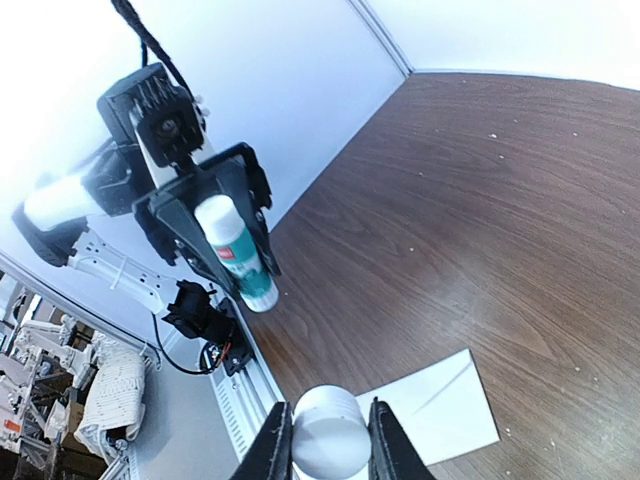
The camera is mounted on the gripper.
Query: What distance is the glue stick located at (x=227, y=234) from the camera at? Use centimetres. Reply in plain English.
Result: It's about 17.5 centimeters away.
Query: How wide is the glue stick located at (x=227, y=234), for grasping purposes? Use centimetres. Reply in plain English.
Result: About 2.2 centimeters, judging by the image.
